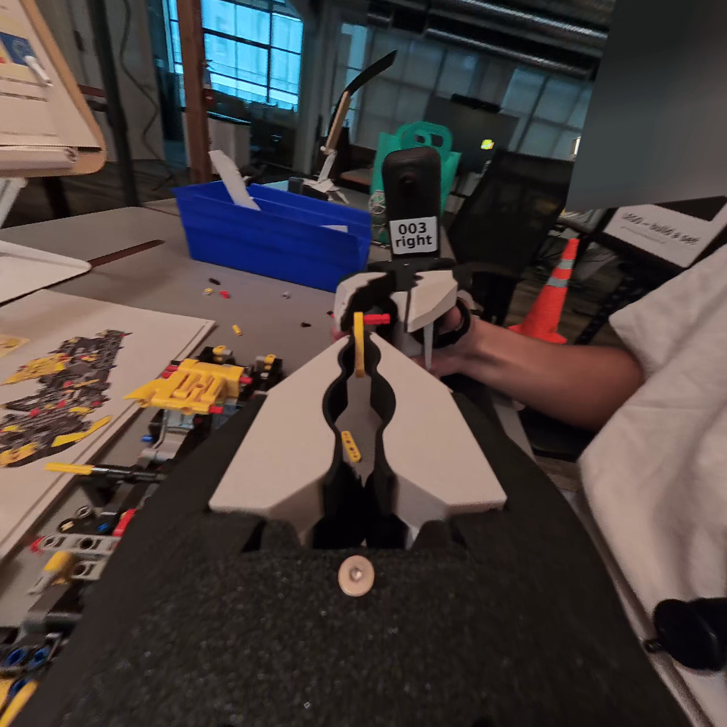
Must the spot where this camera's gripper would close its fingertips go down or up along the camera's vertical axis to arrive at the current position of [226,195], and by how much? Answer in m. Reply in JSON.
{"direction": "up", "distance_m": 0.306}

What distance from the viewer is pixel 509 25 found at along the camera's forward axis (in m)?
4.232

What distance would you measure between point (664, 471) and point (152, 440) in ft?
1.314

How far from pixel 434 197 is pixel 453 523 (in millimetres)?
246

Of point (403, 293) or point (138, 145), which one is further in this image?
point (138, 145)

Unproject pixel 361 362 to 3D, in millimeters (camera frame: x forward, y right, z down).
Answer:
(134, -1, 0)

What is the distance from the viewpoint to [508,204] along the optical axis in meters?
1.191

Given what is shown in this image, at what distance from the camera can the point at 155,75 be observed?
4.300m

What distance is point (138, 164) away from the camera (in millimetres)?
4078

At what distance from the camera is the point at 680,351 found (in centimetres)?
27.3

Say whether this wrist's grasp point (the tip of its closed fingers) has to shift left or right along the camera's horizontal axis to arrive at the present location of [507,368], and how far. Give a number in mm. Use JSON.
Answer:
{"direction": "right", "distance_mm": 159}

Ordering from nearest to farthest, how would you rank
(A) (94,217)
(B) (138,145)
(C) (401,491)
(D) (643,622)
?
(C) (401,491) < (D) (643,622) < (A) (94,217) < (B) (138,145)

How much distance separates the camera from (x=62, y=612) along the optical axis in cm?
12.9

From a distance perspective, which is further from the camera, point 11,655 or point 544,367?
point 544,367

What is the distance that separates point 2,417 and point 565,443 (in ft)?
1.703

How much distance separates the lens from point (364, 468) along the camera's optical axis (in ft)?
0.826

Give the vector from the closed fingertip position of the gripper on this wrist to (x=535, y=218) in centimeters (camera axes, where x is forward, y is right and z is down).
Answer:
(93.9, 61.7, -50.4)

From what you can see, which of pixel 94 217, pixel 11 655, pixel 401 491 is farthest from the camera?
pixel 94 217

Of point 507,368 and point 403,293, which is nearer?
point 403,293

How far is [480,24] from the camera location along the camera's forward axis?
4396 mm

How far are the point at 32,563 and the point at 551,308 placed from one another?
2359mm

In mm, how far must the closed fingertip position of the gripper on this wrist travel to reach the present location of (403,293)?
116

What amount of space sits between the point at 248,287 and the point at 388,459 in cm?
45.6

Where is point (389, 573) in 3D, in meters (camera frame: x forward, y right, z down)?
(0.050, 0.004, 0.035)

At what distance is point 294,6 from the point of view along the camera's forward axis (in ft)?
15.544

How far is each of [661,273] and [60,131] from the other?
89.4 cm

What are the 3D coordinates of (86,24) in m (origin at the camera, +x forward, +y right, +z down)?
(3.358, -3.045, -3.737)
